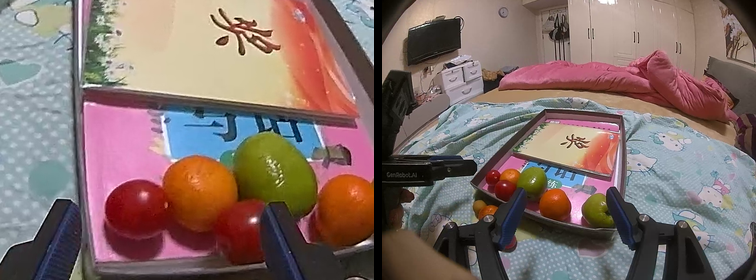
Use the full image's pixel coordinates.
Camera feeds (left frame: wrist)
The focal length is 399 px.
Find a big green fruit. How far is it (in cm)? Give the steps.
Pixel: (276, 175)
Endpoints: (243, 141), (303, 216)
Apparent size = sqrt((303 - 243)**2 + (216 - 141)**2) = 96 px
Real size ~ 5.0 cm
Depth = focal length * real size / apparent size = 399 * 5.0 / 96 = 20.8 cm
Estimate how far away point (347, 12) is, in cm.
40.9
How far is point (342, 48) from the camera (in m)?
0.326
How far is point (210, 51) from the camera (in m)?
0.277
